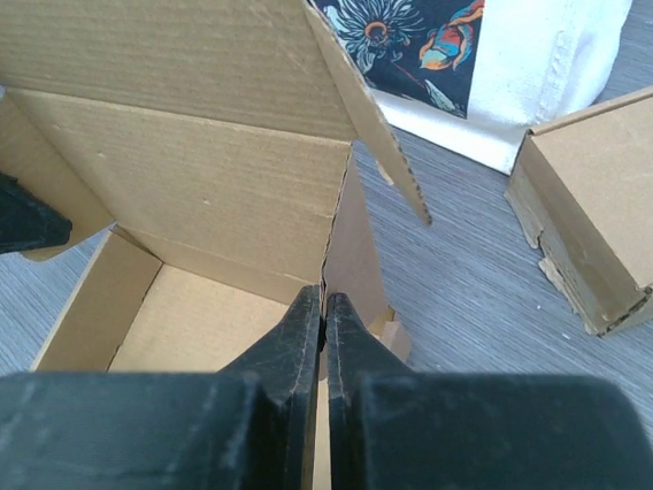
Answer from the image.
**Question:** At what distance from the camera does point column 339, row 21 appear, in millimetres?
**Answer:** I'd say 297 mm.

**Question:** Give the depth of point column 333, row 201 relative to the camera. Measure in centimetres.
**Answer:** Around 15.7 cm.

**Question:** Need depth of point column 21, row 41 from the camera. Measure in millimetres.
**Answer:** About 146 mm from the camera.

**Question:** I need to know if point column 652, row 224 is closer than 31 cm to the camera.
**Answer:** yes

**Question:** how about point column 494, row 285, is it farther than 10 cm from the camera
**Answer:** yes

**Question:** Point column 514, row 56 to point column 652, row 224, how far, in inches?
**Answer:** roughly 4.7 in

